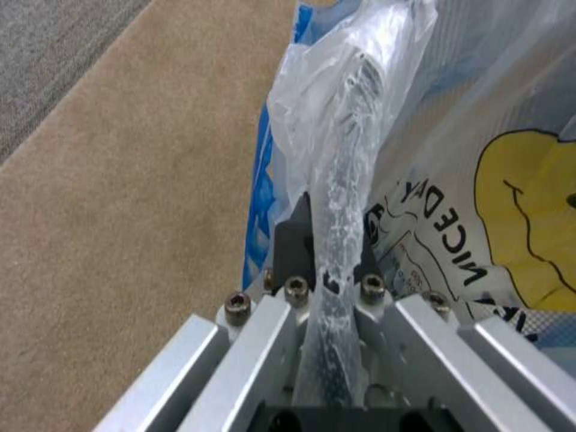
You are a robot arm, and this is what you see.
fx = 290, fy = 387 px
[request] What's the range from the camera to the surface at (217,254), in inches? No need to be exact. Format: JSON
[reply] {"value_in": 16}
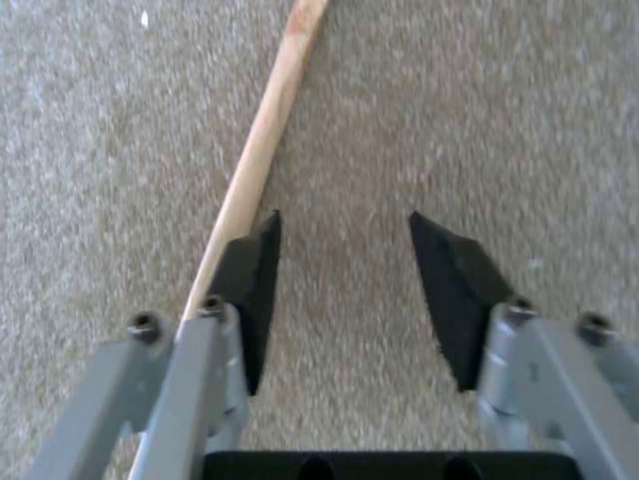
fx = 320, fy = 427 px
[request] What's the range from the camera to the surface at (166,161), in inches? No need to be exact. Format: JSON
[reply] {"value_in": 6}
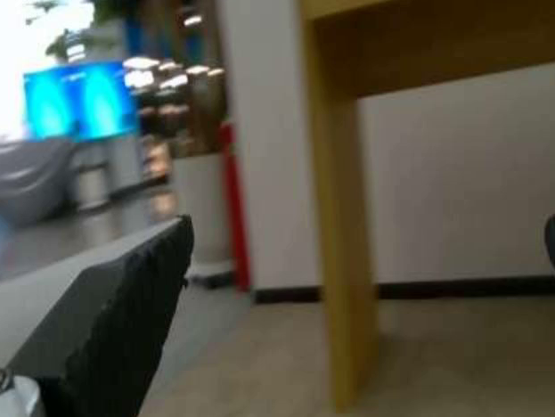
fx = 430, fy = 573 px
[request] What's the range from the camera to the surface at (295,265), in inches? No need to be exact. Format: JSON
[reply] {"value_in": 63}
